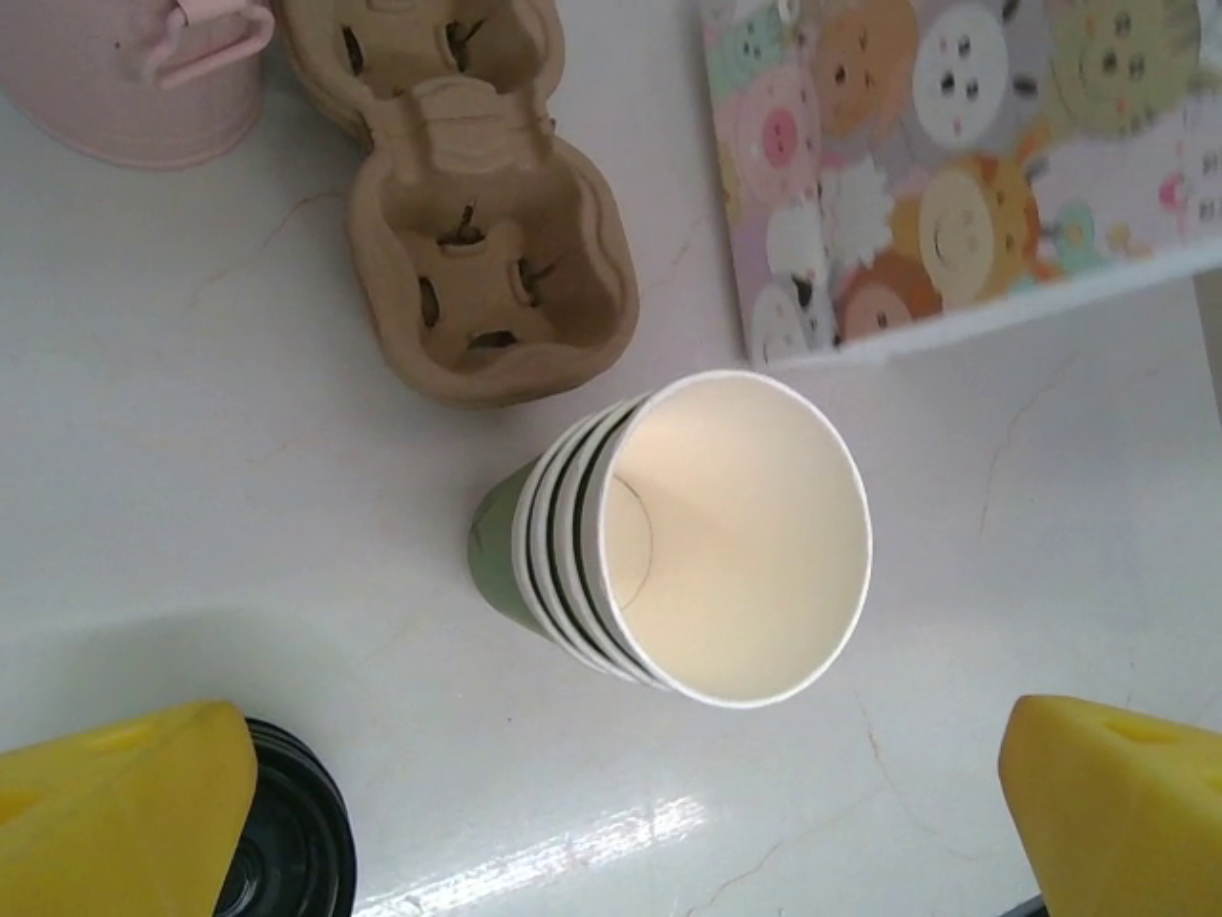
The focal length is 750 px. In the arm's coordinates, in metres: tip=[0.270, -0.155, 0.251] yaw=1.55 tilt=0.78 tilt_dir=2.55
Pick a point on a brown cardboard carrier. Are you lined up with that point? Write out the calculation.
Brown cardboard carrier: pixel (485, 230)
Where the gripper would land if it went straight down: (350, 643)
Error right in the image ≈ 0.044 m
Error up in the image ≈ 0.174 m
Image right, in the arm's axes = (cos(yaw), sin(yaw)) = (cos(1.55), sin(1.55)) = (0.021, 1.000)
Image up, in the arm's axes = (-sin(yaw), cos(yaw)) = (-1.000, 0.021)
Move = error right × image right + error up × image up = 0.044 × (0.021, 1.000) + 0.174 × (-1.000, 0.021) = (-0.173, 0.048) m
Target = tip + move = (0.270, -0.155) + (-0.173, 0.048) = (0.097, -0.107) m
Length of the move = √((-0.173)² + 0.048²) = 0.180 m
Lined up (within 0.02 m)? 0.180 ≥ 0.02, so no
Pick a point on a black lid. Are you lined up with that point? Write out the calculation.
Black lid: pixel (294, 860)
Where the gripper would land if it went straight down: (350, 643)
Error right in the image ≈ -0.020 m
Error up in the image ≈ -0.065 m
Image right, in the arm's axes = (cos(yaw), sin(yaw)) = (cos(1.55), sin(1.55)) = (0.021, 1.000)
Image up, in the arm's axes = (-sin(yaw), cos(yaw)) = (-1.000, 0.021)
Move = error right × image right + error up × image up = -0.020 × (0.021, 1.000) + (-0.065) × (-1.000, 0.021) = (0.065, -0.021) m
Target = tip + move = (0.270, -0.155) + (0.065, -0.021) = (0.335, -0.176) m
Length of the move = √(0.065² + (-0.021)²) = 0.068 m
Lined up (within 0.02 m)? 0.068 ≥ 0.02, so no
